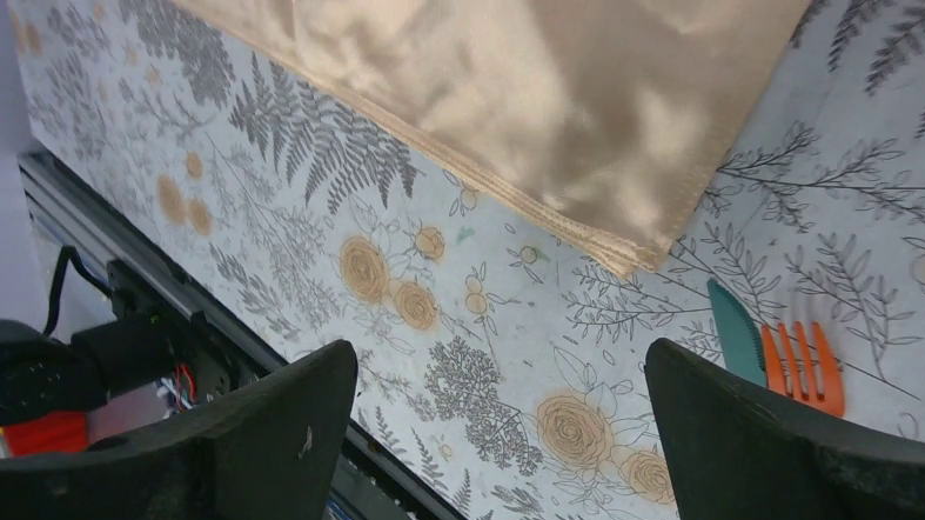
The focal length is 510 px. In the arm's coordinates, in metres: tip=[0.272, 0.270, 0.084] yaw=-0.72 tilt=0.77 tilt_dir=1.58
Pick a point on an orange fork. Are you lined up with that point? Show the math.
Orange fork: at (830, 392)
Where the gripper would land, going straight down: (606, 280)
Gap right in the image ~ 0.085 m
Gap up in the image ~ -0.025 m
Image right, in the arm's axes = (cos(yaw), sin(yaw)) = (cos(-0.72), sin(-0.72)) = (0.752, -0.659)
Image up, in the arm's axes = (-sin(yaw), cos(yaw)) = (0.659, 0.752)
Move = gap right * image right + gap up * image up = 0.085 * (0.752, -0.659) + (-0.025) * (0.659, 0.752) = (0.047, -0.075) m
New position = tip + move = (0.272, 0.270) + (0.047, -0.075) = (0.319, 0.195) m
Length of the move = sqrt(0.047**2 + (-0.075)**2) = 0.089 m
Lined up (within 0.02 m)? 0.089 >= 0.02, so no
